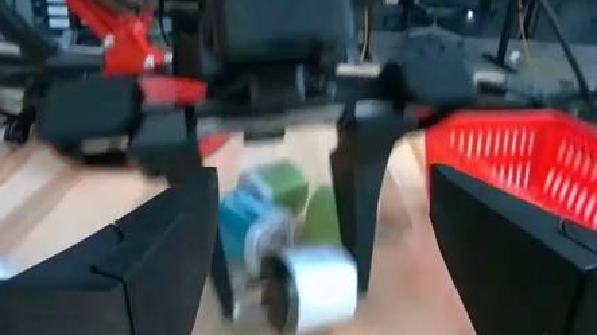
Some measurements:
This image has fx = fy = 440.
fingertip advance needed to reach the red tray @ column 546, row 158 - 18.2 centimeters.
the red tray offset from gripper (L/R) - Right 16.9 centimeters.
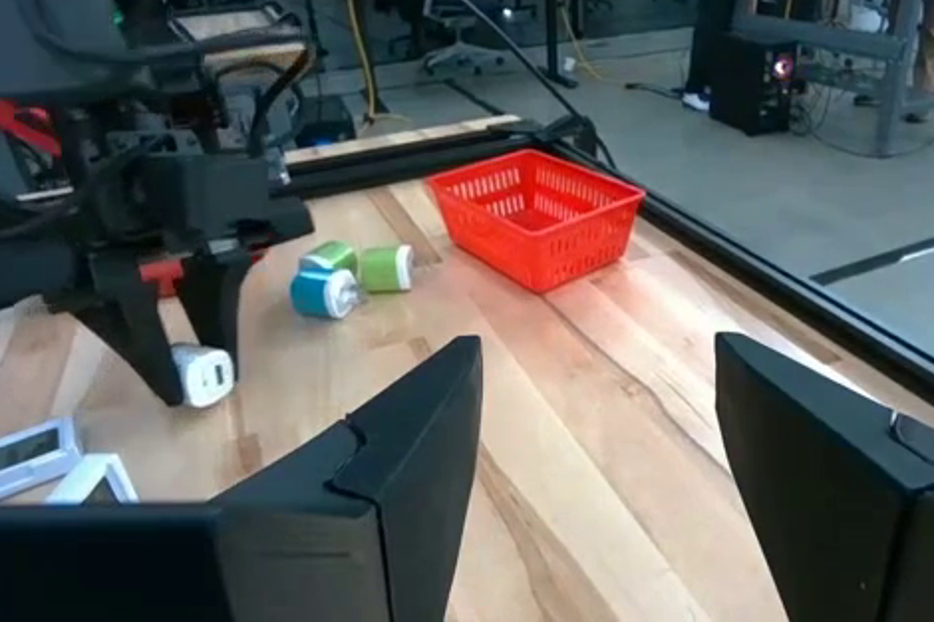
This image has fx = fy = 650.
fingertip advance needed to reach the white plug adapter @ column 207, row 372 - 22.0 centimeters.
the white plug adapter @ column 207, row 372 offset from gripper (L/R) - Left 20.3 centimeters.
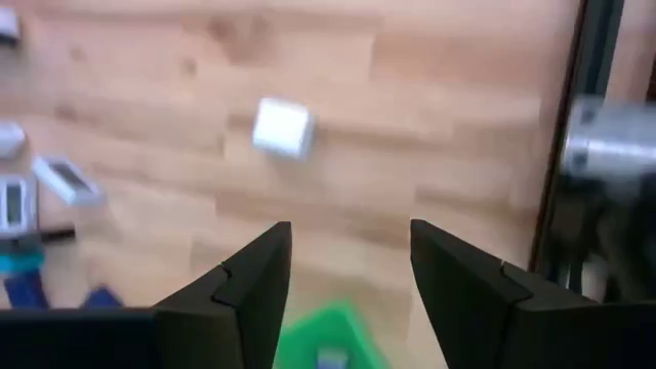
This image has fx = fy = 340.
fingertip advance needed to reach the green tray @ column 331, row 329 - 13.9 centimeters.
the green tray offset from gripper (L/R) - Left 0.6 centimeters.
